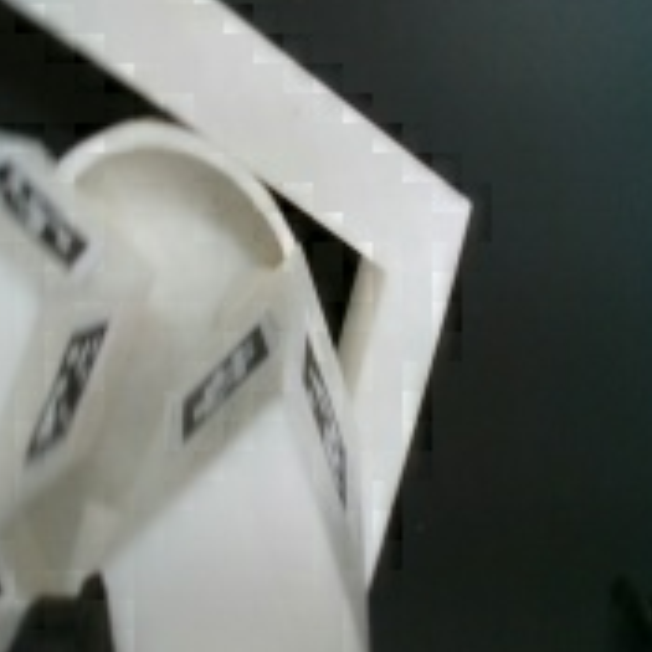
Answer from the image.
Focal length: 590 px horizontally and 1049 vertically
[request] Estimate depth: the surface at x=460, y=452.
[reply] approximately 216 mm
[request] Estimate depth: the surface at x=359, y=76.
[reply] approximately 191 mm
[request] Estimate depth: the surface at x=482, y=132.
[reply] approximately 201 mm
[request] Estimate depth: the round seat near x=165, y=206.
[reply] approximately 179 mm
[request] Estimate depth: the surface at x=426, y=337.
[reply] approximately 175 mm
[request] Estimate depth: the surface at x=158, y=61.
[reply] approximately 152 mm
